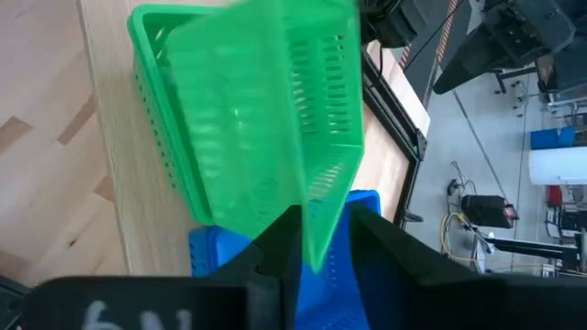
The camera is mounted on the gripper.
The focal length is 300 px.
Prompt: Test item: indicate whether the blue basket @ (328, 298) is located left or right of the gripper.
Response: Right!

Prompt: The blue basket @ (328, 298) — how far ahead of the fingertips along the approach axis in mm?
Response: About 125 mm.

